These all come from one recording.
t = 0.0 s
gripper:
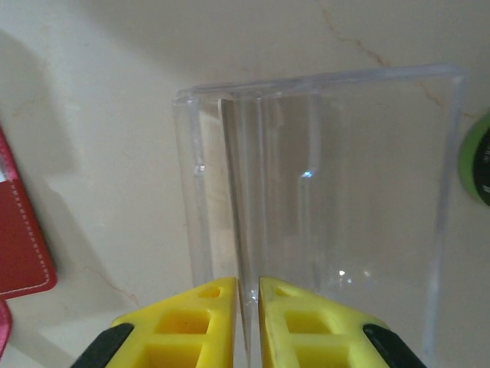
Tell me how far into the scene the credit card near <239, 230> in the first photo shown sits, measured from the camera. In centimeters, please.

14.1

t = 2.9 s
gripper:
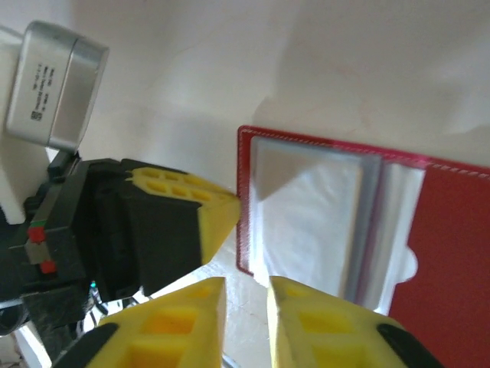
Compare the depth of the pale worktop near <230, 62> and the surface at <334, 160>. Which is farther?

pale worktop near <230, 62>

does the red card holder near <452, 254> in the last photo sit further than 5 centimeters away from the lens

Yes.

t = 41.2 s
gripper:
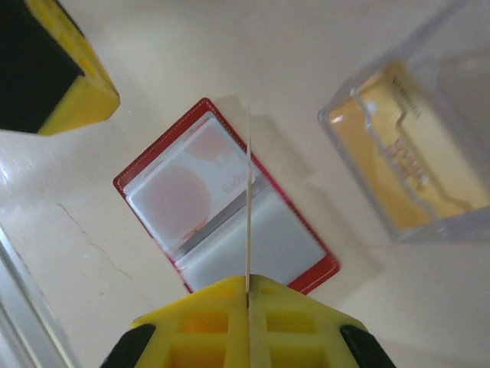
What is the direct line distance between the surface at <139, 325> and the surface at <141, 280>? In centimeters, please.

19.5

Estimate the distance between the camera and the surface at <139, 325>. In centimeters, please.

6.3

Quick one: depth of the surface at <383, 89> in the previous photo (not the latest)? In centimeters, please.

12.8

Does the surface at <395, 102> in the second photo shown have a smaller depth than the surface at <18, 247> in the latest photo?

Yes.

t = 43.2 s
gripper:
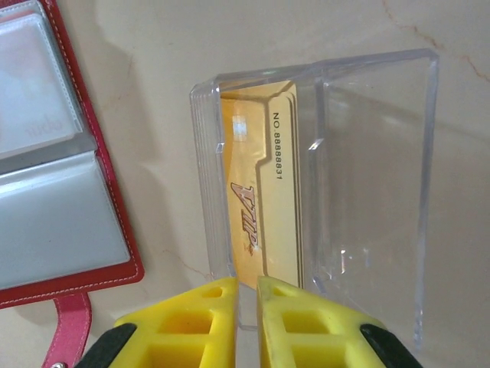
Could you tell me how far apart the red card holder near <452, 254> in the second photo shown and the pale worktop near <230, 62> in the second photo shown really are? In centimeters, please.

14.6

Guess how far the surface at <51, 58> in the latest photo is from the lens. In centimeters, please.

13.9

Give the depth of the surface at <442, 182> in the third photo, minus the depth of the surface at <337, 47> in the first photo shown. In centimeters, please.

3.6

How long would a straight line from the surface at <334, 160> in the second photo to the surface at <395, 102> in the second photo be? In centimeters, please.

3.5

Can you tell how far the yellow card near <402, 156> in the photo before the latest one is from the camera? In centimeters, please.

17.1

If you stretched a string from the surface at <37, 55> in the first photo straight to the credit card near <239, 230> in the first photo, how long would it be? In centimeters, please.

11.8

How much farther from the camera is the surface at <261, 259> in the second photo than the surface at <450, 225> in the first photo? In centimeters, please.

5.3

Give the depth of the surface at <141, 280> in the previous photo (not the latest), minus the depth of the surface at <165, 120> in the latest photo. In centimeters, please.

8.9

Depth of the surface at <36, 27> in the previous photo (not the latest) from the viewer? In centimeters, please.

10.6

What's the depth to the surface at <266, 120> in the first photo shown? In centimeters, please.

13.1

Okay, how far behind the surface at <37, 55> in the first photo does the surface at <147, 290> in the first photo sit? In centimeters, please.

2.7

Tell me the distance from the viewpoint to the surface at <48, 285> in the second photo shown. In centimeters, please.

11.4

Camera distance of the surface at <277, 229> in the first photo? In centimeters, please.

14.4

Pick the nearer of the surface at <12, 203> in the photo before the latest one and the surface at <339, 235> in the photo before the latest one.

surface at <339, 235> in the photo before the latest one

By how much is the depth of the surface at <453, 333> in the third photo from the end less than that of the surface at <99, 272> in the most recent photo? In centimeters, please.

3.6

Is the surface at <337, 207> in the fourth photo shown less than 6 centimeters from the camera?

No.

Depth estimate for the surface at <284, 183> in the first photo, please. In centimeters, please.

13.8

